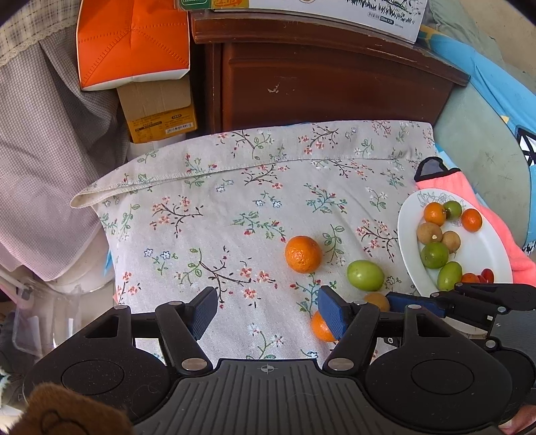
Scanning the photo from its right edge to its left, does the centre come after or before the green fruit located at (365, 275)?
after
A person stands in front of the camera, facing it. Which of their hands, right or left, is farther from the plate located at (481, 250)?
right
